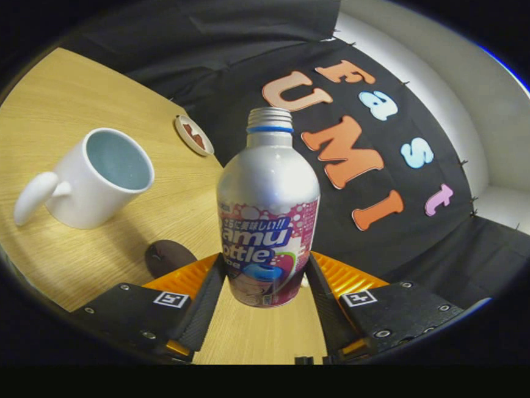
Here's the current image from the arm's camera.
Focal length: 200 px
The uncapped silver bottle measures 60 millimetres across.
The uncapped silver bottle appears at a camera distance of 103 millimetres.
